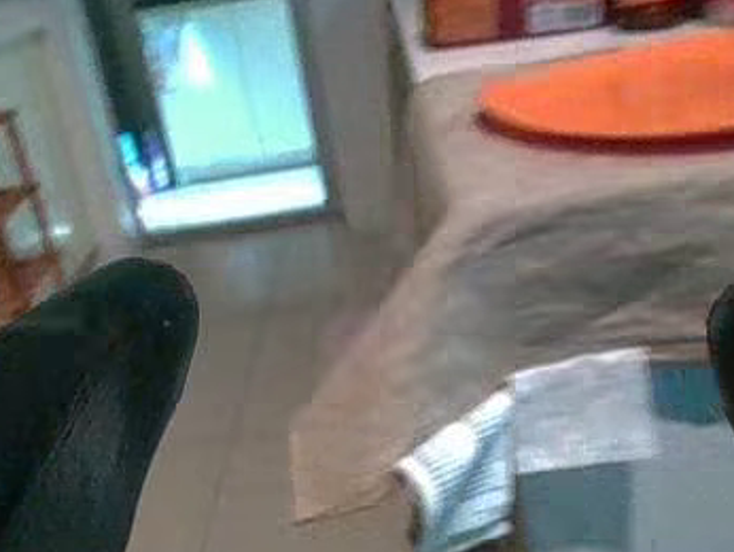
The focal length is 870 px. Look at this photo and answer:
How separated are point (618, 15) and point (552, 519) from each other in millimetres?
457

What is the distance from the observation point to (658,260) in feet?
1.273

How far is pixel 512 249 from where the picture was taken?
38.1cm

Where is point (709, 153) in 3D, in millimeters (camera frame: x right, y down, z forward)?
(158, -56, 395)

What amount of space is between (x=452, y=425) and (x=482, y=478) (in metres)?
0.026

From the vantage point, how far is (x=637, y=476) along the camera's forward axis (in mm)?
469

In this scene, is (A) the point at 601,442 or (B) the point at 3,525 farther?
(A) the point at 601,442

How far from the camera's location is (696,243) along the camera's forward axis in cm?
38.5

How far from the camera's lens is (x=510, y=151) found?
0.450m

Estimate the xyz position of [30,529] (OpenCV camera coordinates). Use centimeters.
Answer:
(-2.4, 1.8, 6.5)

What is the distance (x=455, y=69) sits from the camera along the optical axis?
27.41 inches

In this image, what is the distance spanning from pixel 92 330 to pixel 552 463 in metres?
0.358

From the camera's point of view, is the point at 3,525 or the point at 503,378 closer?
the point at 3,525

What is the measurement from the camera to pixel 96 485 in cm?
7.7

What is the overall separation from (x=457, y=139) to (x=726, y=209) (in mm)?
161

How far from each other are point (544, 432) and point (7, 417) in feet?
1.186

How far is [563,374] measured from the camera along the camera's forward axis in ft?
1.337

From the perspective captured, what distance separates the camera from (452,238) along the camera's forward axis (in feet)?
1.272

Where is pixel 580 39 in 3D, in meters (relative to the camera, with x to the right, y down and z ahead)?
(0.184, -0.204, 0.737)

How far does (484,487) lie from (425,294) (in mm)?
87
